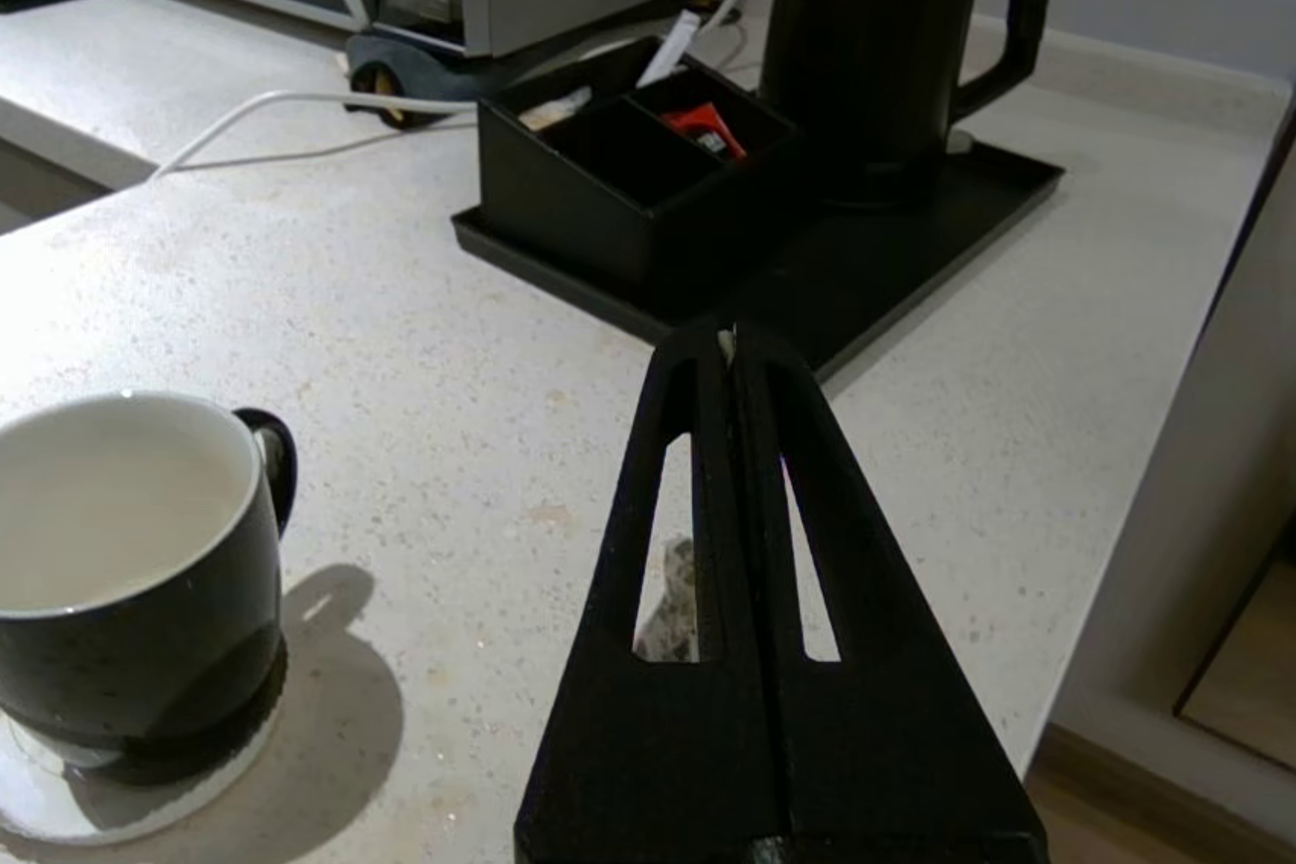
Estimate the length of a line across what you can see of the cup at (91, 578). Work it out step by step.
Physical span ≈ 10.2 cm
Endpoints: (88, 397), (94, 746)
Span in pixels = √((94 − 88)² + (746 − 397)²) = 349 px
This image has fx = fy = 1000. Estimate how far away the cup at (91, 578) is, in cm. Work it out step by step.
Distance from the camera = focal length × physical span ÷ span in pixels = 1000 × 10.2 ÷ 349 = 29.2 cm
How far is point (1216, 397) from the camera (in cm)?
89.9
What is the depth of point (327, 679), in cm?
34.5
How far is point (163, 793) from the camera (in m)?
0.304
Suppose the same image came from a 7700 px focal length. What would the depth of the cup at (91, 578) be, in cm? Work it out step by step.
Distance from the camera = focal length × physical span ÷ span in pixels = 7700 × 10.2 ÷ 349 = 225.0 cm
